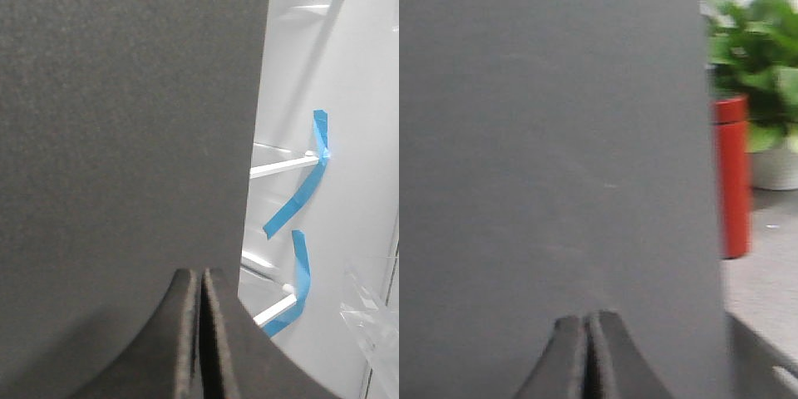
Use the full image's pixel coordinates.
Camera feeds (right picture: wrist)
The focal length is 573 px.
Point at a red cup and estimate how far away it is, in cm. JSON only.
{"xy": [734, 175], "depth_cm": 77.0}
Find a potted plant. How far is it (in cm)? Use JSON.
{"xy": [790, 65], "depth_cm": 88.6}
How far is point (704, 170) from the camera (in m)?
0.428
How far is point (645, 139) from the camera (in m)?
0.392
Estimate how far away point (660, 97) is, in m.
0.391
